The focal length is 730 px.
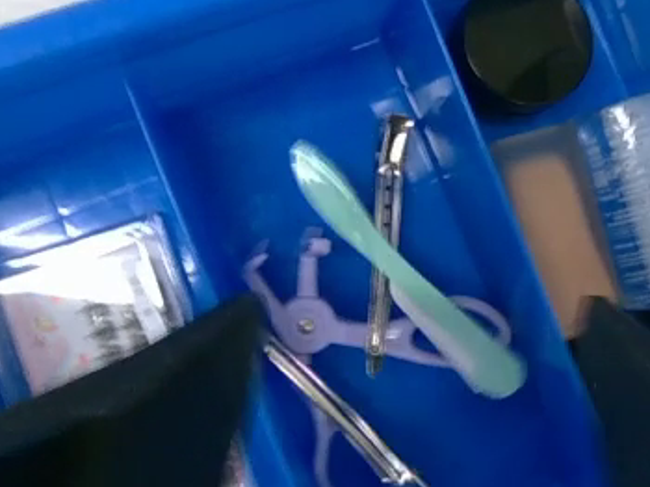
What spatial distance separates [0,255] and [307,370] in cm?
10.2

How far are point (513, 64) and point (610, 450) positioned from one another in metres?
0.136

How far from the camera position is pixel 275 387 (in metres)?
0.246

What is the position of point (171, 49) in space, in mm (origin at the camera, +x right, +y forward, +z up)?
(-38, 190, 49)

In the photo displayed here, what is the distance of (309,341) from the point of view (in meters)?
0.246

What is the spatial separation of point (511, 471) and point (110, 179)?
0.168 metres

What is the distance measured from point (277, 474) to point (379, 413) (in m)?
0.038

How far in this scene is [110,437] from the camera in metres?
0.091

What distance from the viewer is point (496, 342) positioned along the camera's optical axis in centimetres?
23.2

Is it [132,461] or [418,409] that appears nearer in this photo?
[132,461]

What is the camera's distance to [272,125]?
250 mm

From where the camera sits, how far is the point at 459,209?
0.818 feet

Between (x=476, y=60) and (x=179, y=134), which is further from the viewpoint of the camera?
(x=179, y=134)

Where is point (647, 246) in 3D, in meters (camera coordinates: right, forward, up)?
(0.104, 0.222, -0.001)

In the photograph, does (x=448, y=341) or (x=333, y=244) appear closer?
(x=448, y=341)

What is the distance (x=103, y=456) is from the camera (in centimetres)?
8.9

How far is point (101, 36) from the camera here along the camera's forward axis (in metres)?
0.171

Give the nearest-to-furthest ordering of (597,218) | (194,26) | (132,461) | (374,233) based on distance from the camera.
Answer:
(132,461)
(194,26)
(374,233)
(597,218)

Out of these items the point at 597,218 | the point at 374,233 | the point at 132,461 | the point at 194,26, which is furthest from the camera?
the point at 597,218

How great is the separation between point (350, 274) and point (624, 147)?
0.329ft

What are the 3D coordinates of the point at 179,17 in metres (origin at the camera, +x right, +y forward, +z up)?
(-0.033, 0.173, 0.052)

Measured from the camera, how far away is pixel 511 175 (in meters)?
0.238
